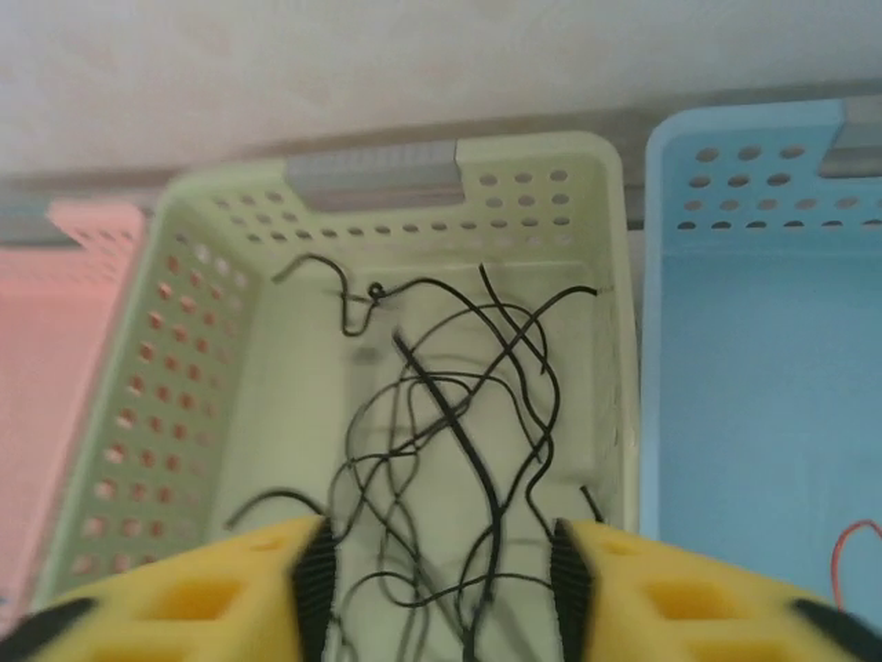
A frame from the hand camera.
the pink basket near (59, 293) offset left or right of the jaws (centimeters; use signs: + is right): -25
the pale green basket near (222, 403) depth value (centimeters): 29
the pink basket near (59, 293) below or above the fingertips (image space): above
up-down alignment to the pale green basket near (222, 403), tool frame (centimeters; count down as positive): 9
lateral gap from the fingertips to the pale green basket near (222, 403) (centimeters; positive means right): -12
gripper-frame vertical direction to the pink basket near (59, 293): down
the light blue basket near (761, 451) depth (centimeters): 23
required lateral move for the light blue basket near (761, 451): right
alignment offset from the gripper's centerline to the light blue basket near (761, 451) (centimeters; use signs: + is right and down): (13, 7)
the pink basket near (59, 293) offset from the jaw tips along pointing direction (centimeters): 26
